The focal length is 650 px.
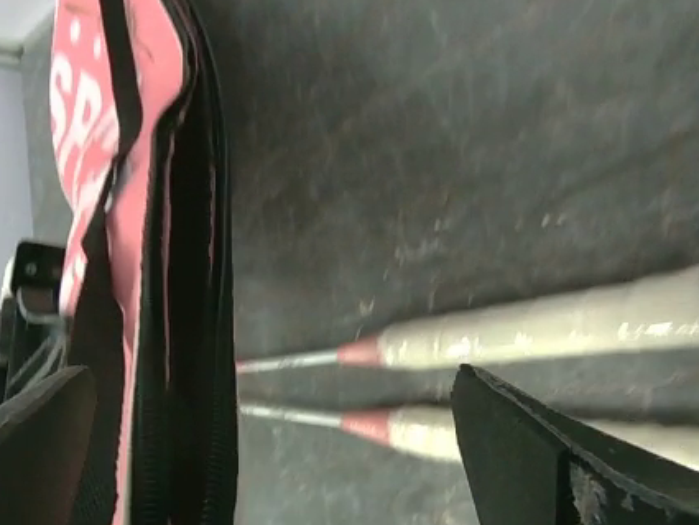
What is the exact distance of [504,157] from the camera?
32.1 centimetres

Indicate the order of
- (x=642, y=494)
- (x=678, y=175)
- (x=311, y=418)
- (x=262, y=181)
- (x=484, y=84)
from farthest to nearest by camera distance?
1. (x=262, y=181)
2. (x=311, y=418)
3. (x=484, y=84)
4. (x=678, y=175)
5. (x=642, y=494)

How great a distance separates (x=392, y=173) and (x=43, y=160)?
567mm

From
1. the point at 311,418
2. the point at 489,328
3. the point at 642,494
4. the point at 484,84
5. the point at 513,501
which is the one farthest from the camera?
the point at 311,418

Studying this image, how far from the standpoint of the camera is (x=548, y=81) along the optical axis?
1.000 ft

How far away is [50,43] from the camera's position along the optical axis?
2.400ft

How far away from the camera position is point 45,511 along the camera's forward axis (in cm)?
11.0

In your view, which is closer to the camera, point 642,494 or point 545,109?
point 642,494

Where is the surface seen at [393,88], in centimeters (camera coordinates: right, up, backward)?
(2.4, 9.7, -36.7)

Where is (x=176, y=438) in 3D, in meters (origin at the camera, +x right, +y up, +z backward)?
(-0.063, -0.064, -0.225)

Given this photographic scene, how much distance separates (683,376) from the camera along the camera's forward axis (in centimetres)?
26.7

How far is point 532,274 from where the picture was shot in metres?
0.312

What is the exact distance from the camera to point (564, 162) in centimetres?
30.0

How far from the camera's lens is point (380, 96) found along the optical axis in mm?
374

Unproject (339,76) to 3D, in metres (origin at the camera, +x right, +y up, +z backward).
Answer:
(-0.007, 0.113, -0.397)

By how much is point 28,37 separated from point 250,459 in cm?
64.7

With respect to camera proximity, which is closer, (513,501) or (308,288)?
(513,501)

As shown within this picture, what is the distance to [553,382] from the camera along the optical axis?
30.5 cm

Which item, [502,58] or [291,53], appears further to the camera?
[291,53]

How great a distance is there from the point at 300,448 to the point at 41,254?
0.735ft

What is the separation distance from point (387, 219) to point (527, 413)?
0.876 ft

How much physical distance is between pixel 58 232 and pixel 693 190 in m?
0.675

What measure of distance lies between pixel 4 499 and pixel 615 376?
0.838 feet
